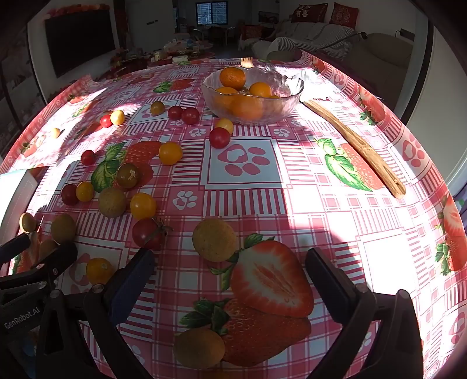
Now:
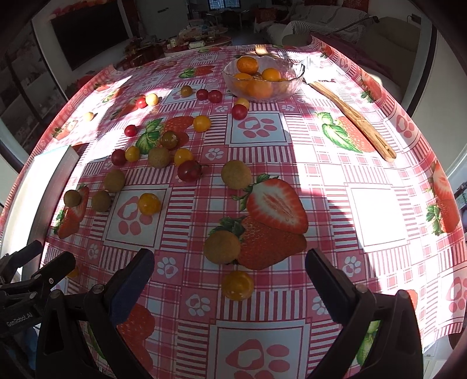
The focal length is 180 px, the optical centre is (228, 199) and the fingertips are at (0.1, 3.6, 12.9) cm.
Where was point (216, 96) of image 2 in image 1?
[192, 115]
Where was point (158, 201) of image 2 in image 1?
[110, 268]
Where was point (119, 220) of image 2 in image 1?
[71, 282]
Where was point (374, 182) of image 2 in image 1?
[386, 229]
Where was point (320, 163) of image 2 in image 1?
[328, 212]
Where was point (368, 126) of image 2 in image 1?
[374, 155]
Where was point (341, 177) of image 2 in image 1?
[353, 228]
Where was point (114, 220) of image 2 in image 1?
[65, 281]
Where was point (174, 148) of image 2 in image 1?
[133, 188]
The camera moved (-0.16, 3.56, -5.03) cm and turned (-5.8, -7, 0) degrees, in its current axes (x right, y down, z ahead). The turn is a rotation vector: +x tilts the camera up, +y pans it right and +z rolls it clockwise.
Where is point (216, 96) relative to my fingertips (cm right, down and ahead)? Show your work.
Match in image 1: (192, 115)
Lens distortion: too large to triangulate
Estimated depth ~ 23.4 cm
Right of the camera ~ -1.8 cm
Down from the camera ~ -15.2 cm
From the fingertips = (right, down, depth) - fingertips = (-1.8, -15.2, 23.4) - (0.1, 3.6, 12.9) = (-1.9, -18.8, 10.5) cm
Between the fingers? no
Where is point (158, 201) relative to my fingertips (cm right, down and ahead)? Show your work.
Match in image 1: (110, 268)
Lens distortion: too large to triangulate
Estimated depth ~ 15.6 cm
Right of the camera ~ -6.5 cm
Down from the camera ~ 0.3 cm
From the fingertips = (right, down, depth) - fingertips = (-6.5, 0.3, 15.6) - (0.1, 3.6, 12.9) = (-6.6, -3.3, 2.7) cm
Between the fingers? no
